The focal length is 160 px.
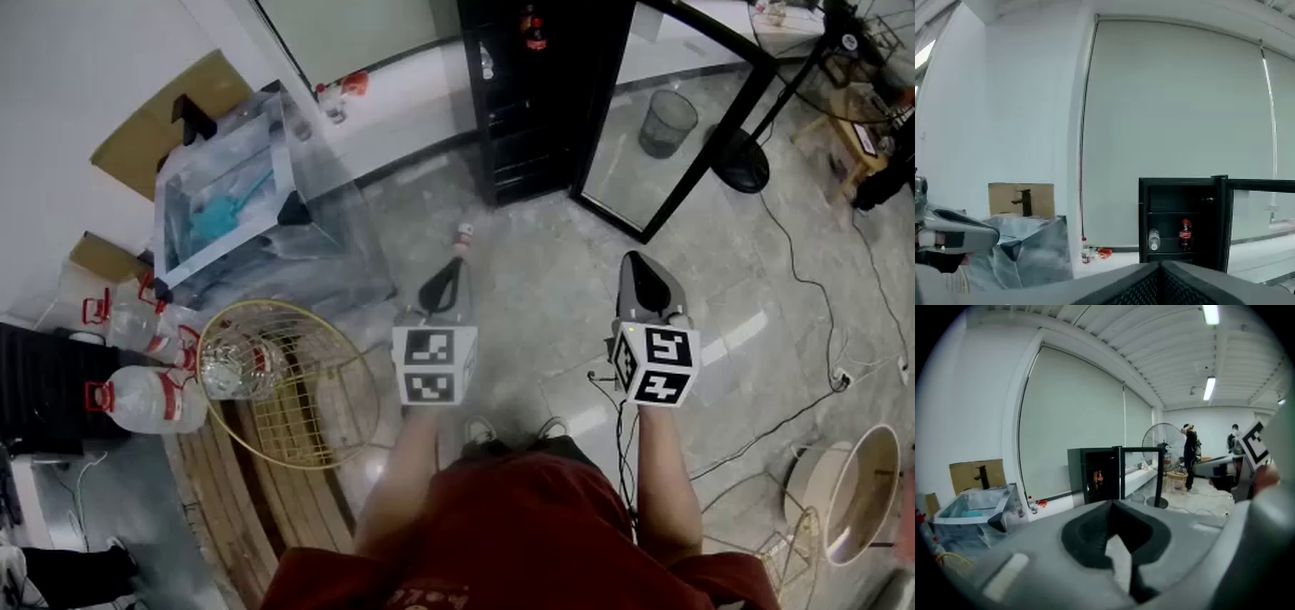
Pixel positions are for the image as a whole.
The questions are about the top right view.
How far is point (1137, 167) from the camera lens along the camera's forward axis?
1272 millimetres

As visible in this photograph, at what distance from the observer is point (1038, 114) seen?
1260 millimetres

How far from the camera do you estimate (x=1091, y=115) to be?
1410 mm

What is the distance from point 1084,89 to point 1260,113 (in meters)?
1.656

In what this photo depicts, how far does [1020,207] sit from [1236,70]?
2.164m

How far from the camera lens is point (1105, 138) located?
1.357 metres

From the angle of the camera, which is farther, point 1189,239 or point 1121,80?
point 1121,80

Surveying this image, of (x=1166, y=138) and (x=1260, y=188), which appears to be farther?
(x=1166, y=138)

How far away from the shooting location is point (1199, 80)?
4.124 feet

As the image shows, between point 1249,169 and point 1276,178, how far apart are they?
0.377 meters

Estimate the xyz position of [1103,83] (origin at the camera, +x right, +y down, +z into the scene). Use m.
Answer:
(-0.028, -0.590, 1.424)

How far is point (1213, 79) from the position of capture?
1.234m

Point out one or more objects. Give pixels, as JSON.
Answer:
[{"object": "clear bottle", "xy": [1155, 237]}]

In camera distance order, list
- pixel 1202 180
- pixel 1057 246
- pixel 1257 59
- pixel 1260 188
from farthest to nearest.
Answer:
pixel 1257 59 > pixel 1057 246 > pixel 1202 180 > pixel 1260 188

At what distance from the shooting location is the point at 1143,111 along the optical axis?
4.320ft

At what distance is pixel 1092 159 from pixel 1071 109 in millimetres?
406

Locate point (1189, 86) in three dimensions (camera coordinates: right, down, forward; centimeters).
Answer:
(68.5, -60.2, 126.8)

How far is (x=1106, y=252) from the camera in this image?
124.5 cm
